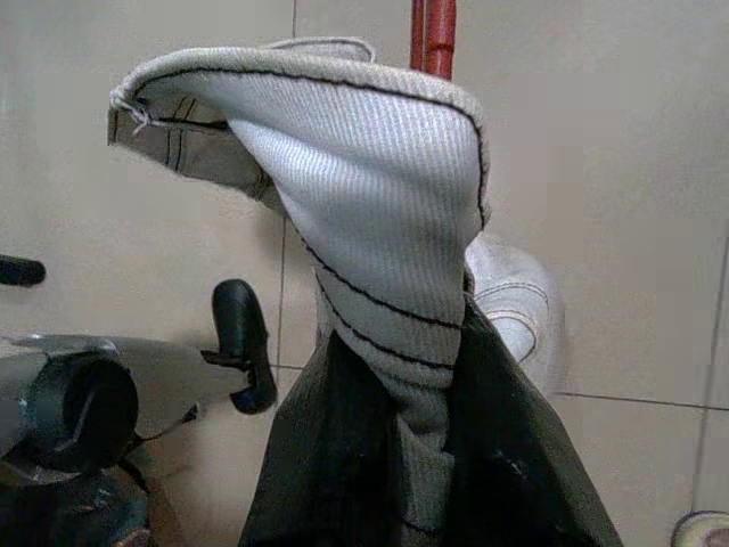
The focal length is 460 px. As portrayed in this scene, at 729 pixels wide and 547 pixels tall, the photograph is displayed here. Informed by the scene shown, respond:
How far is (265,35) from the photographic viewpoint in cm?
63.3

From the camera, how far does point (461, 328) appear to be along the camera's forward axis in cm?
6.5

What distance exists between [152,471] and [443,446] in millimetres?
787

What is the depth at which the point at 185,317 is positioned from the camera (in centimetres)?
68.5

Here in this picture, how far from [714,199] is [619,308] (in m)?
0.181

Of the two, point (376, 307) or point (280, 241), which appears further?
point (280, 241)

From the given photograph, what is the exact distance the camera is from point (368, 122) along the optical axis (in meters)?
0.057

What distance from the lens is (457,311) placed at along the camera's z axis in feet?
0.207

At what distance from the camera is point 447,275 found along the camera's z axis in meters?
0.061

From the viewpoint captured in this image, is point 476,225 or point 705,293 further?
point 705,293

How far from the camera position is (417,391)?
0.206 feet

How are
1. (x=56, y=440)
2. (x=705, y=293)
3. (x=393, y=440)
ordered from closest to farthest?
(x=393, y=440)
(x=56, y=440)
(x=705, y=293)

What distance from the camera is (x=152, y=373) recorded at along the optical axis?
41.0cm

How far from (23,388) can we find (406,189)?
345 mm

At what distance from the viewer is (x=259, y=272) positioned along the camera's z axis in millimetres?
661

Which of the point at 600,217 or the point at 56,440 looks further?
the point at 600,217

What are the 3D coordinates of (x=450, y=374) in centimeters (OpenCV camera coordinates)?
(1.2, 1.4, 6.3)

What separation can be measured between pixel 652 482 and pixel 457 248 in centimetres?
75.5

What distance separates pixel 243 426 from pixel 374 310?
2.238 feet

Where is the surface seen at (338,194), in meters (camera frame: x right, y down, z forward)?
(-0.003, -0.010, 0.060)

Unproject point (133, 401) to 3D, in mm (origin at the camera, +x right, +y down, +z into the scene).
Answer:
(-180, 103, 360)

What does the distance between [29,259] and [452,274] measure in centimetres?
84.1

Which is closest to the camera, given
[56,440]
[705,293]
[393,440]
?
[393,440]
